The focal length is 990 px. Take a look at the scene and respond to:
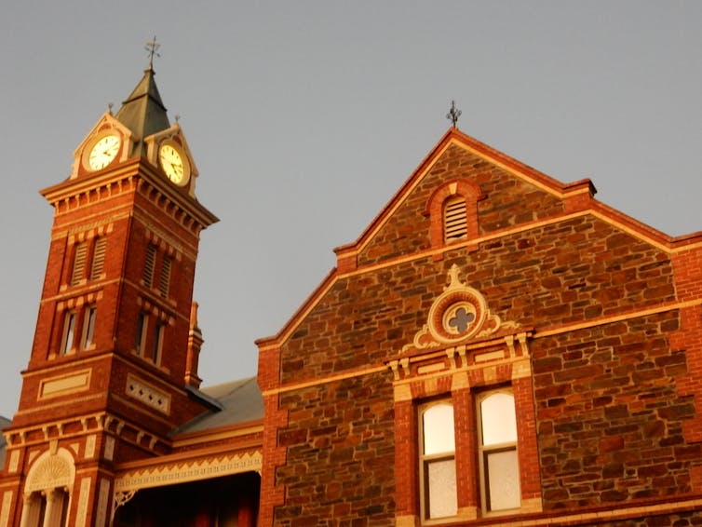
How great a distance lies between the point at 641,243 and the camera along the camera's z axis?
18938mm

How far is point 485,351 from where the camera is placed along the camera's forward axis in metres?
19.5

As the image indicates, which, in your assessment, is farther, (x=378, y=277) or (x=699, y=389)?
(x=378, y=277)

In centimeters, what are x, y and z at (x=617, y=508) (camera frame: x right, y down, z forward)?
(451, 415, 1672)

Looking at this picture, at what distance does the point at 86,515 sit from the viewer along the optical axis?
28188mm

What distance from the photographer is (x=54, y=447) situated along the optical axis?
30.5m

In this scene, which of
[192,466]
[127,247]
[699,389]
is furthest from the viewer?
[127,247]

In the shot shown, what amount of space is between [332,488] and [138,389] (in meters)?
14.2

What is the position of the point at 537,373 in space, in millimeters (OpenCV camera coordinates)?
(3524, 2083, 18672)

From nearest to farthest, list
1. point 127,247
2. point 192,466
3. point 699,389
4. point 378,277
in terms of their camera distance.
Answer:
point 699,389
point 378,277
point 192,466
point 127,247

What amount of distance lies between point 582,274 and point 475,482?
14.8 ft

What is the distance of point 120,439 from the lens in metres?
30.5

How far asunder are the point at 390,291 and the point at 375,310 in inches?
20.3

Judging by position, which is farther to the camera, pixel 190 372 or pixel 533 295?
pixel 190 372

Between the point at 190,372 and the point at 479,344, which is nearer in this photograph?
the point at 479,344

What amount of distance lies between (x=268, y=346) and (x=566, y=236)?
7062 mm

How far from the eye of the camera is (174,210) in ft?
121

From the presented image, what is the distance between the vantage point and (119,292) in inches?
1298

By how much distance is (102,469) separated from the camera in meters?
29.1

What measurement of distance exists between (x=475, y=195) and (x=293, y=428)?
20.8 ft

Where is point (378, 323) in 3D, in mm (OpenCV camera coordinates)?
(587, 1283, 21125)

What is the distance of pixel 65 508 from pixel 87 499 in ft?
5.49

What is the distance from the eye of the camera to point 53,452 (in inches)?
1199
